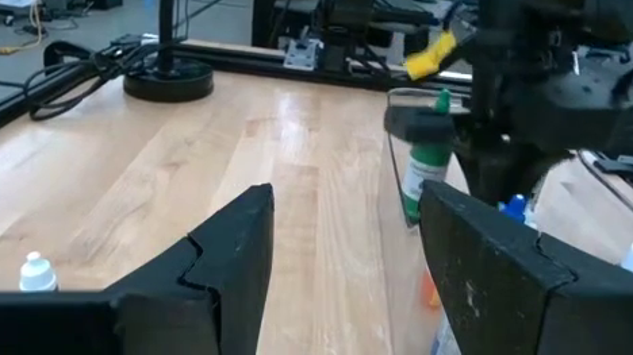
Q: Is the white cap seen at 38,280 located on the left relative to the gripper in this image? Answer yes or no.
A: yes
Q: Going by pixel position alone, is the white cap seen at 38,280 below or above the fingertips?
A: Below.
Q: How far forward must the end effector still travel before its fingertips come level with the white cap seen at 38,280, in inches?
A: Roughly 4.0 inches.
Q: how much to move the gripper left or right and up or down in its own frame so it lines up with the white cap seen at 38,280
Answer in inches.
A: Left by 6.3 inches, then down by 4.5 inches.
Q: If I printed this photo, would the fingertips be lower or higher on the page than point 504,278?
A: Higher.
